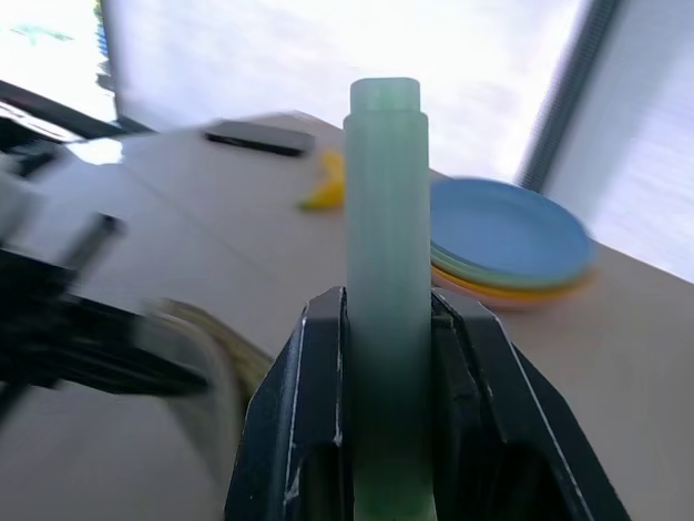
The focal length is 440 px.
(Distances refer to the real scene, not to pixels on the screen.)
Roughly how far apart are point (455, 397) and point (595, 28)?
2.486ft

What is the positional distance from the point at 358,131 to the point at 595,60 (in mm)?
742

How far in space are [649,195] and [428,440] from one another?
778 millimetres

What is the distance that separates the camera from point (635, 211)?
27.79 inches

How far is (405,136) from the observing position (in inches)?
3.05

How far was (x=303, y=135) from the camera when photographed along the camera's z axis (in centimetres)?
72.0

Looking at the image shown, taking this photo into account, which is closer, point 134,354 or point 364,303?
point 364,303

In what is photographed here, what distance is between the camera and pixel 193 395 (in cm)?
21.5

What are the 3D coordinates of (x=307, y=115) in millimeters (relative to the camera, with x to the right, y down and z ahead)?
(-76, -279, 843)

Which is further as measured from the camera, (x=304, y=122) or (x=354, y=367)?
(x=304, y=122)

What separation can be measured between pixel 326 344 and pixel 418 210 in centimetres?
2.9

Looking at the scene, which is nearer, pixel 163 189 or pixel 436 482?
pixel 436 482

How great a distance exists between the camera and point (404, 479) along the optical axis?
0.255 ft

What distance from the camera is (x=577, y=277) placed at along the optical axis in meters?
0.40

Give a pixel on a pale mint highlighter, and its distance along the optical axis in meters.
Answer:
(387,217), 0.077 meters

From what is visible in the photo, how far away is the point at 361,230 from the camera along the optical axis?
0.258 ft

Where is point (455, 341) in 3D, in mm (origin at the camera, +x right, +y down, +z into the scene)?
(18, 14, 73)

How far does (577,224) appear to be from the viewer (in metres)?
0.47
